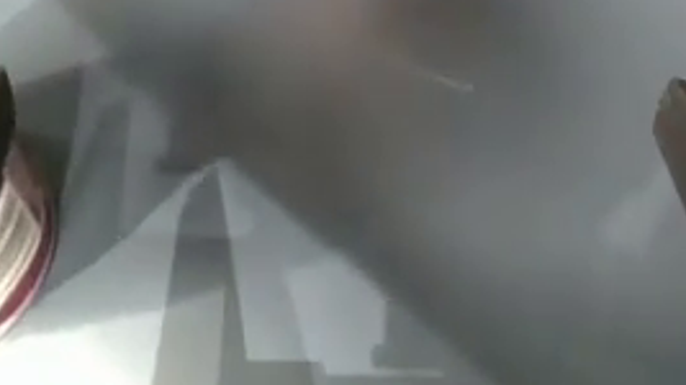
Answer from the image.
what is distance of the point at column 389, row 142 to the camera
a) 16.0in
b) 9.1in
b) 9.1in

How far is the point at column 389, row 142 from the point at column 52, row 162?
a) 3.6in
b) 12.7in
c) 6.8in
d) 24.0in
a) 3.6in

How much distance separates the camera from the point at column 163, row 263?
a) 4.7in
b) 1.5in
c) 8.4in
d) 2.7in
c) 8.4in

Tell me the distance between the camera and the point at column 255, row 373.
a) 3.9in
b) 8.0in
b) 8.0in

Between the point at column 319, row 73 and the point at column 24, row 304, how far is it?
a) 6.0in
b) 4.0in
b) 4.0in

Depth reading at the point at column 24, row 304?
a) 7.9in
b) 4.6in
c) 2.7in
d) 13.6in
a) 7.9in

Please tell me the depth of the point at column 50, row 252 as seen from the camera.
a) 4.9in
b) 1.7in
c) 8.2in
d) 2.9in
c) 8.2in

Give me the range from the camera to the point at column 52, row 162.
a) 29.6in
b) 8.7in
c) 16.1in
b) 8.7in

